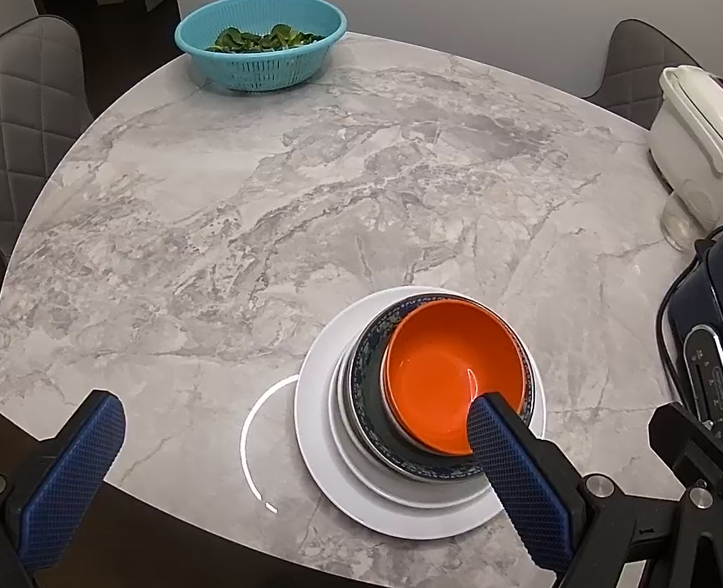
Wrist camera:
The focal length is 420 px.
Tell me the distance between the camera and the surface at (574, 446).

362 mm

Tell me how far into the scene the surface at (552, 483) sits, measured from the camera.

77 mm

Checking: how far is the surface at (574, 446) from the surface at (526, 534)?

344 mm

